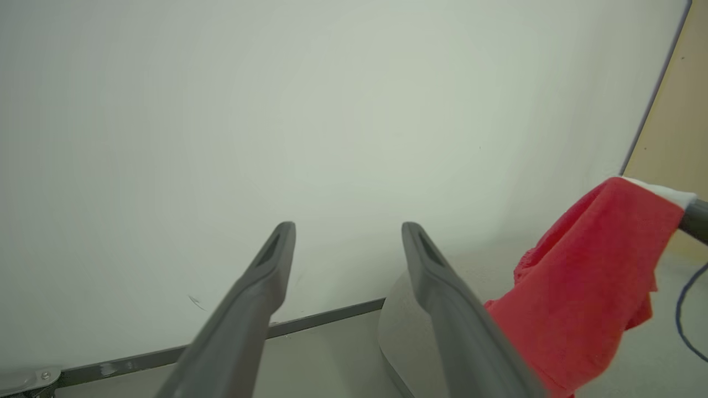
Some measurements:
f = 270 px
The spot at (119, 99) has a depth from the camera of four hundred seventy-seven millimetres.
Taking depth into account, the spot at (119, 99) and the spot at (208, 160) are one hundred eighty-four millimetres apart.
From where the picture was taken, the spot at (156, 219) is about five hundred seventy-three millimetres away.
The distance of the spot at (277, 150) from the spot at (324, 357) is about six hundred eight millimetres.
